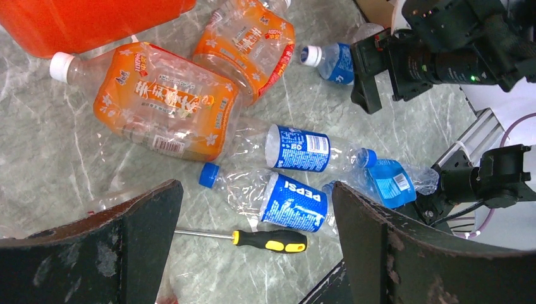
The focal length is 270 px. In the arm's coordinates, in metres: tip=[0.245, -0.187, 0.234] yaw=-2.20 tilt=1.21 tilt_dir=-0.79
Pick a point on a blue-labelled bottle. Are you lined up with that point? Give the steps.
Blue-labelled bottle: at (265, 196)
Spot straight below the gripper: (193, 213)
Gap right in the image ≈ 0.084 m
Gap up in the image ≈ 0.024 m
Image right, in the arm's axes = (cos(yaw), sin(yaw)) = (cos(-2.20), sin(-2.20)) = (-0.589, -0.808)
Image up, in the arm's axes = (-sin(yaw), cos(yaw)) = (0.808, -0.589)
Move = gap right · image right + gap up · image up = 0.084 · (-0.589, -0.808) + 0.024 · (0.808, -0.589) = (-0.030, -0.082) m
New position = tip + move = (0.245, -0.187) + (-0.030, -0.082) = (0.215, -0.269) m
Length of the move = √((-0.030)² + (-0.082)²) = 0.087 m
Lined up (within 0.02 m)? 0.087 ≥ 0.02, so no
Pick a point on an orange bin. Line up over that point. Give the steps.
Orange bin: at (69, 26)
Spot straight below the gripper: (193, 213)
Gap right in the image ≈ -0.155 m
Gap up in the image ≈ 0.182 m
Image right, in the arm's axes = (cos(yaw), sin(yaw)) = (cos(-2.20), sin(-2.20)) = (-0.589, -0.808)
Image up, in the arm's axes = (-sin(yaw), cos(yaw)) = (0.808, -0.589)
Move = gap right · image right + gap up · image up = -0.155 · (-0.589, -0.808) + 0.182 · (0.808, -0.589) = (0.238, 0.018) m
New position = tip + move = (0.245, -0.187) + (0.238, 0.018) = (0.483, -0.169) m
Length of the move = √(0.238² + 0.018²) = 0.239 m
Lined up before moving (within 0.02 m)? 0.239 ≥ 0.02, so no
